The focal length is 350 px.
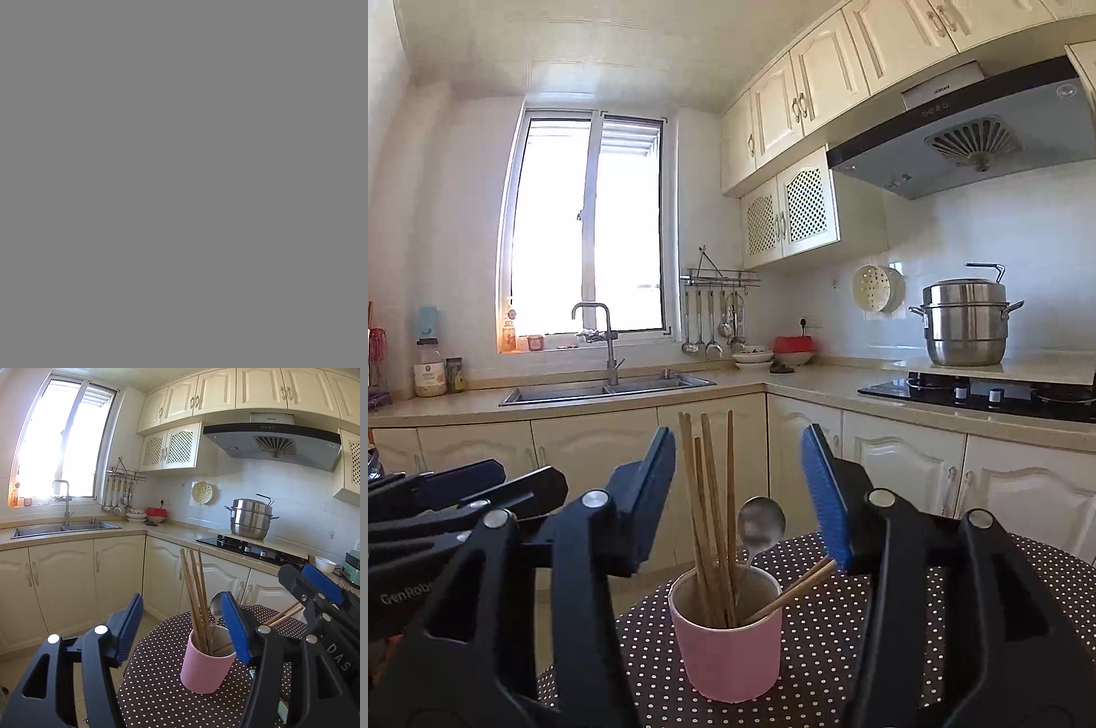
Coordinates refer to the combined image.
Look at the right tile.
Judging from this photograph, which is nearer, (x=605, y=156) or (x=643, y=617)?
(x=643, y=617)

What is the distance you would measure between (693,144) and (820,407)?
1693 mm

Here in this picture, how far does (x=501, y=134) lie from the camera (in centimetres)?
123.5

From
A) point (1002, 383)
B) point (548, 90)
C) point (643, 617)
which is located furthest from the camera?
point (548, 90)

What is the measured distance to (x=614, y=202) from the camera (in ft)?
5.468

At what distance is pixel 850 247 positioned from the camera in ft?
4.443

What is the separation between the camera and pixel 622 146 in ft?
5.466

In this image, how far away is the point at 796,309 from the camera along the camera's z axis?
198.2cm

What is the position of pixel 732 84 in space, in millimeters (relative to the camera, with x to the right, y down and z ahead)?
(-6, -1613, 1519)

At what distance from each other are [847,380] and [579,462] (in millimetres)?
983

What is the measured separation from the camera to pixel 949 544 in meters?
0.065

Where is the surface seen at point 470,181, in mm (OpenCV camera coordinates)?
(-1329, -897, 1188)

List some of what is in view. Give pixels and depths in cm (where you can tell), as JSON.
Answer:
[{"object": "dark polka-dot cloth", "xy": [935, 635]}, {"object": "steel sink", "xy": [608, 389]}, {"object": "black hob", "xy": [988, 392], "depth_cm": 73.8}, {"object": "pink cup", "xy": [729, 661]}, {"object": "wall rail", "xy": [721, 281], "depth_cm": 180.7}, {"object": "steel steamer pot", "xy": [967, 322], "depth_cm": 82.2}]

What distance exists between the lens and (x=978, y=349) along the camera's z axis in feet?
2.665

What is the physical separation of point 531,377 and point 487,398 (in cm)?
31.9

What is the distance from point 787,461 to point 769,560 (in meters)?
0.823

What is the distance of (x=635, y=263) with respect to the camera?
1.721 metres

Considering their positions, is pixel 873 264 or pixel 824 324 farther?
pixel 824 324
